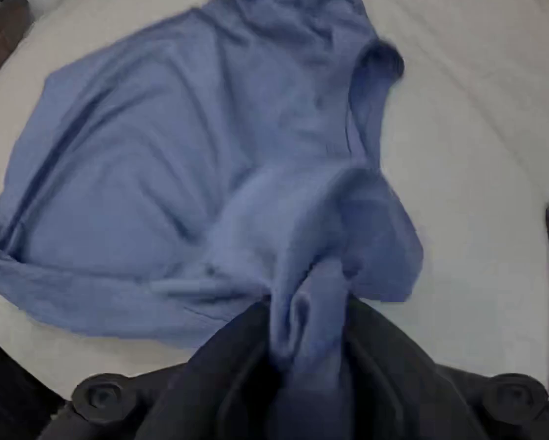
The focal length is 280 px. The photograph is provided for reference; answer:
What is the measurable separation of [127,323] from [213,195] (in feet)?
0.448

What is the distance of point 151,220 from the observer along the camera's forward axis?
24.6 cm

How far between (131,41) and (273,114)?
0.348 m

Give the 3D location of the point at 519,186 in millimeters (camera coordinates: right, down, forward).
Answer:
(199, -18, 169)

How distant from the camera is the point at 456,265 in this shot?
6.76 inches

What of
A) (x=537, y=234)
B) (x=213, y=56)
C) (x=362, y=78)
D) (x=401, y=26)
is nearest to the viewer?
(x=537, y=234)

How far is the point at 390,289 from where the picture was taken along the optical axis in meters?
0.170

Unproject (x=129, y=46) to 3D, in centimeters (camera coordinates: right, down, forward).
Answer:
(-25.9, -27.7, 37.4)

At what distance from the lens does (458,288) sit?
16.7 cm

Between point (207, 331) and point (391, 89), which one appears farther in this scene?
point (391, 89)

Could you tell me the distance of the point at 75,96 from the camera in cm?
37.0

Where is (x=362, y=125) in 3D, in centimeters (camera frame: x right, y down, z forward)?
(7.4, -7.8, 21.6)

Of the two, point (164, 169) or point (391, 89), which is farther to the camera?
point (164, 169)

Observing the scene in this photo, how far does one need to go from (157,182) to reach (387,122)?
22.1 cm

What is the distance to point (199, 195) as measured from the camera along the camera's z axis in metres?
0.240

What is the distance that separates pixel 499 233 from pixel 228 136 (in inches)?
9.65

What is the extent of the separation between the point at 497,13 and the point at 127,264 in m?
0.527

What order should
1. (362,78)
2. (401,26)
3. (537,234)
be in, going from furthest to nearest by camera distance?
(401,26) > (362,78) > (537,234)

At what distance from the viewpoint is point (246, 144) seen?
242 millimetres

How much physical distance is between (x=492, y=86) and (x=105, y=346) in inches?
17.75

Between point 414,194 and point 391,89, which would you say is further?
point 391,89

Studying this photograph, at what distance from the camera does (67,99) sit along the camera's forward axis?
1.240 feet

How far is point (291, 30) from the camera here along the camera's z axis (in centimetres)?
25.2
